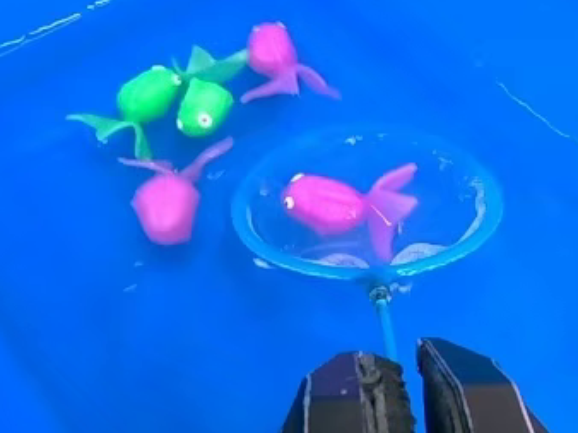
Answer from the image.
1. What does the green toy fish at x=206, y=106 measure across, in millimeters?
15
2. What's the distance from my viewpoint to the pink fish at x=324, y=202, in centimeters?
18.5
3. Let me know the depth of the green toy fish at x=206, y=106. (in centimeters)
21.8
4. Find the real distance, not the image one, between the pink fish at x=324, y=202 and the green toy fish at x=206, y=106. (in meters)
0.064
